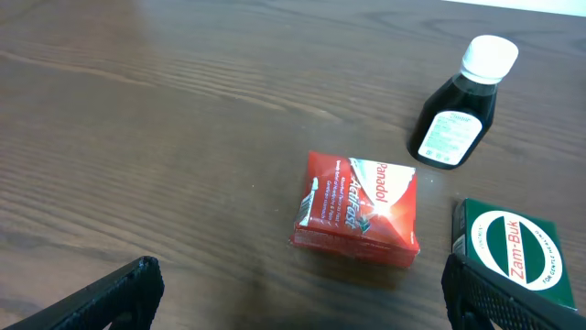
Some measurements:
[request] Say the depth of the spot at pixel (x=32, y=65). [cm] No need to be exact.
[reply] 37 centimetres
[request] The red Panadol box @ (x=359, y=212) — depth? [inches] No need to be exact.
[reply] 8 inches
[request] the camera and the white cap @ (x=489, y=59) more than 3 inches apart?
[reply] yes
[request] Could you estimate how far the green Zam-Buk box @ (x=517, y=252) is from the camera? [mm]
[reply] 195 millimetres
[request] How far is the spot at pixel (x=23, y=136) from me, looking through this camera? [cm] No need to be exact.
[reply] 29 centimetres
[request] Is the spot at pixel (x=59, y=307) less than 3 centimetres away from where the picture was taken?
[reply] no
